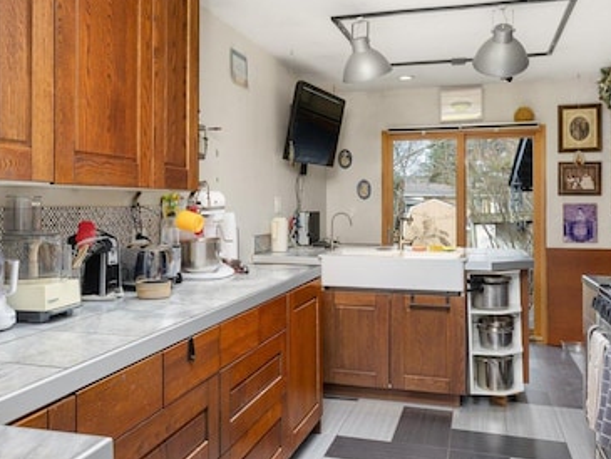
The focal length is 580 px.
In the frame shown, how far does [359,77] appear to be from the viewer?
3.31 meters

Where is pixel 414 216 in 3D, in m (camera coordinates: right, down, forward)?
(0.75, -0.09, 4.06)

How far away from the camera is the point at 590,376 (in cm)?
223

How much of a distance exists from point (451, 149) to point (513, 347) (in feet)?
7.93

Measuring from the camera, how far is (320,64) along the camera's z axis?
456 centimetres

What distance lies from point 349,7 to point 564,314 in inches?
135

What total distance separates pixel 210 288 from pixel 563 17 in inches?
103

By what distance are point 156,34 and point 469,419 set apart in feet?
8.81

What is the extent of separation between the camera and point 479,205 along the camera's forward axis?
550 cm

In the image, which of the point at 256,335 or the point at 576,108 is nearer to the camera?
the point at 256,335

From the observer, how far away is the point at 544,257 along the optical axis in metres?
5.26

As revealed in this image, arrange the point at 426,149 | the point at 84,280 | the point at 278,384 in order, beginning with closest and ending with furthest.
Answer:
the point at 84,280 → the point at 278,384 → the point at 426,149

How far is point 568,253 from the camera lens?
5.20 m

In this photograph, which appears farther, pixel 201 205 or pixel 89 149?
pixel 201 205

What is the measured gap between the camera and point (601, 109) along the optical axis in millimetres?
5079

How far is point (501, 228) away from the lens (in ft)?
18.0

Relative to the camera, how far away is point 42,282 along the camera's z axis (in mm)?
1660

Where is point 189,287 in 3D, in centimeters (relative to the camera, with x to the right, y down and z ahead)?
(-48, 24, 239)

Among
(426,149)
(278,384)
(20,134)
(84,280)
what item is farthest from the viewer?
(426,149)

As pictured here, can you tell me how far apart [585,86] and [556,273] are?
1657mm

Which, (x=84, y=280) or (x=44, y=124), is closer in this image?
(x=44, y=124)

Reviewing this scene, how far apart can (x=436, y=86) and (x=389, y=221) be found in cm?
134

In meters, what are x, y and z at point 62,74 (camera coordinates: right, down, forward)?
(-0.71, -0.45, 1.66)
